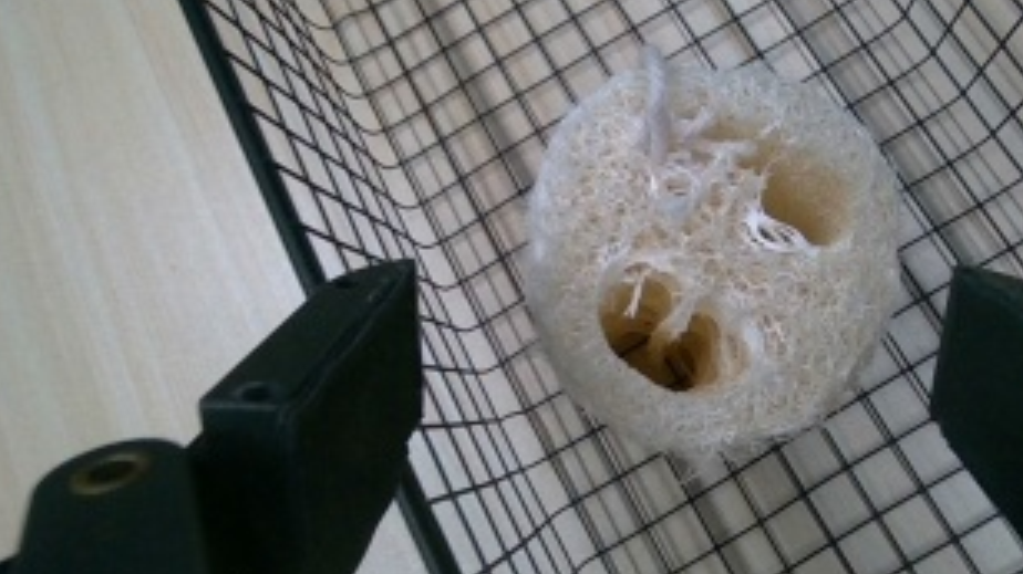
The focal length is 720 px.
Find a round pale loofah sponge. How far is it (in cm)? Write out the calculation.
Location: (712, 290)
Endpoints: (645, 441), (773, 78)
Span in the image = √((773 - 645)² + (441 - 78)²) = 385 px
Physical span ≈ 6.0 cm
Distance = focal length · physical span / span in the image = 720 · 6.0 / 385 = 11.2 cm
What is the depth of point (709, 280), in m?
0.113
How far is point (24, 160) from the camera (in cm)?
22.7
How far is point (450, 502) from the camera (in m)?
0.190
